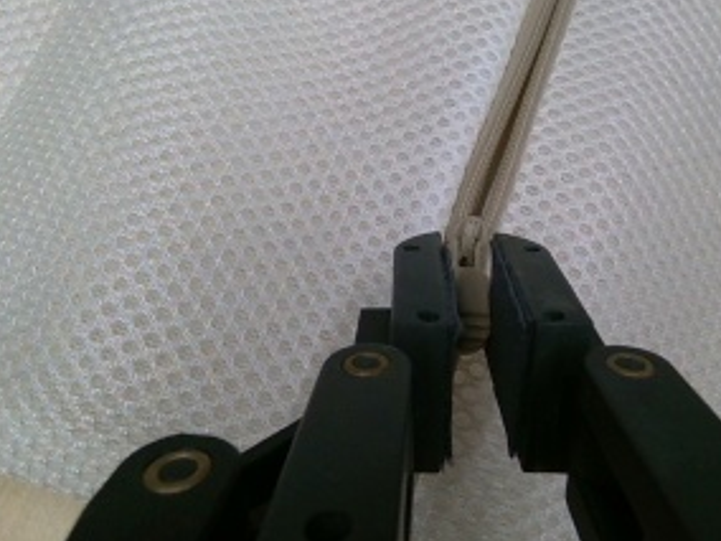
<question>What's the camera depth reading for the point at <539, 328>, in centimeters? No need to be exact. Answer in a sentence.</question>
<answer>Measured from the camera, the point at <539, 328> is 7 centimetres away.</answer>
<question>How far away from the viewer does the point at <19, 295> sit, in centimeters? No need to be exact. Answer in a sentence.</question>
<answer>Looking through the camera, the point at <19, 295> is about 13 centimetres away.</answer>
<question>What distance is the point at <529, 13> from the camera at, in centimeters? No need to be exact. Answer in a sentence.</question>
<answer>The camera sees the point at <529, 13> at a depth of 14 centimetres.</answer>
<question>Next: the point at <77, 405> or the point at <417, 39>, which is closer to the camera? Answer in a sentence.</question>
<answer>Looking at the point at <77, 405> and the point at <417, 39>, the camera sits closer to the point at <77, 405>.</answer>
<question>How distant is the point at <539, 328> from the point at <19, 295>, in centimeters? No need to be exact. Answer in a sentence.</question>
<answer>The real-world distance between the point at <19, 295> and the point at <539, 328> is approximately 11 centimetres.</answer>
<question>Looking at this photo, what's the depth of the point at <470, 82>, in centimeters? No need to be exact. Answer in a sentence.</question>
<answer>The point at <470, 82> is at a depth of 14 centimetres.</answer>
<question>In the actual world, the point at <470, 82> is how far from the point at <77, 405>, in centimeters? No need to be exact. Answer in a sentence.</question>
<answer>The point at <77, 405> lies at a distance from the point at <470, 82> of about 12 centimetres.</answer>
